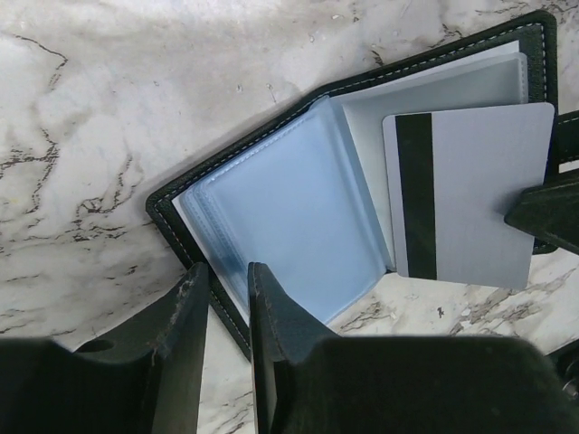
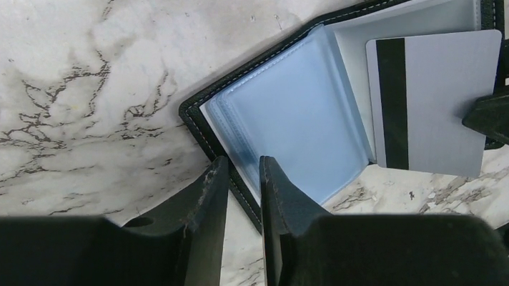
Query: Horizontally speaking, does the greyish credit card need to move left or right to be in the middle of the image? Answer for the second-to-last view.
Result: left
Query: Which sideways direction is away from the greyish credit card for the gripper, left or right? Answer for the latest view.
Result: left
